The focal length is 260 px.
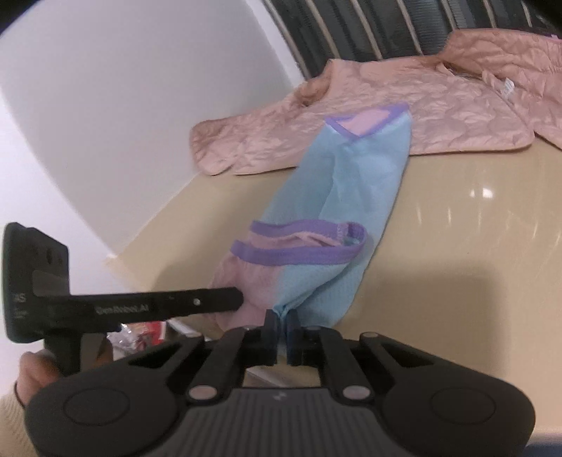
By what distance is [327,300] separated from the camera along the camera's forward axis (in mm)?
176

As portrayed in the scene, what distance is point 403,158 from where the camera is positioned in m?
0.26

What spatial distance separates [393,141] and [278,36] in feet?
2.76

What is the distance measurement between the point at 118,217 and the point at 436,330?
0.60 metres

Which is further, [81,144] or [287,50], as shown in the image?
[287,50]

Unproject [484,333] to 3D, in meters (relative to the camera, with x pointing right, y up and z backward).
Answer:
(0.124, -0.048, -0.120)

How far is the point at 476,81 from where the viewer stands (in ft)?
1.19

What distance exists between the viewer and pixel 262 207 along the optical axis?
0.34m

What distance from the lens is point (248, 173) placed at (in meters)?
0.44

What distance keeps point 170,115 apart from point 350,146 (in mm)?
499

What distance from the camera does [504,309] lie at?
12.2 centimetres

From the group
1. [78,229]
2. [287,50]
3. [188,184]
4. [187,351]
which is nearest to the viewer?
[187,351]

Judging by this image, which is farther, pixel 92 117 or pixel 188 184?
pixel 188 184

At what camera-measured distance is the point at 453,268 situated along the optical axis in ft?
0.53

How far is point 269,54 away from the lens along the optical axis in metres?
0.79

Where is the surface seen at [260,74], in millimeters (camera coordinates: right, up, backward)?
(-78, 641, -773)

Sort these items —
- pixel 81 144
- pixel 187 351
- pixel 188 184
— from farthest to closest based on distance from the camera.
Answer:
1. pixel 188 184
2. pixel 81 144
3. pixel 187 351

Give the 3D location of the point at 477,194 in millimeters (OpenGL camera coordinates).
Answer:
(182, 56, -192)

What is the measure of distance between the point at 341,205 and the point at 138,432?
23.9 centimetres

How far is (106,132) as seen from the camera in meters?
0.44

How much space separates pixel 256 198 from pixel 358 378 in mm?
329

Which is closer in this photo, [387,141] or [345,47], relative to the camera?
[387,141]

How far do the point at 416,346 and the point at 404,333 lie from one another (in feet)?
0.04
